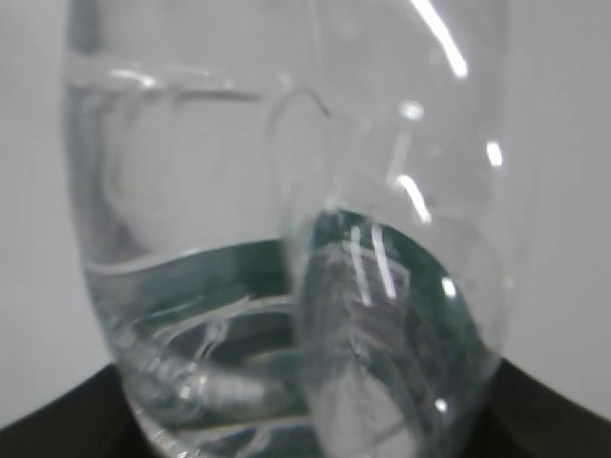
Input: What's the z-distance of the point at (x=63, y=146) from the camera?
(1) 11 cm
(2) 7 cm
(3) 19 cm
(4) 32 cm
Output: (4)
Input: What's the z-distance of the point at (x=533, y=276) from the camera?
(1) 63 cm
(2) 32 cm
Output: (2)
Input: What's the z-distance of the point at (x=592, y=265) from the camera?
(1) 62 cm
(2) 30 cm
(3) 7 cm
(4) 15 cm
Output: (2)
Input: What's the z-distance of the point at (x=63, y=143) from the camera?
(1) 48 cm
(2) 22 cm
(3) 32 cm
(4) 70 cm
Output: (3)
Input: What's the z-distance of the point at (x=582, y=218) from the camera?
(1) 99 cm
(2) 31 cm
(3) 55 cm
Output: (2)
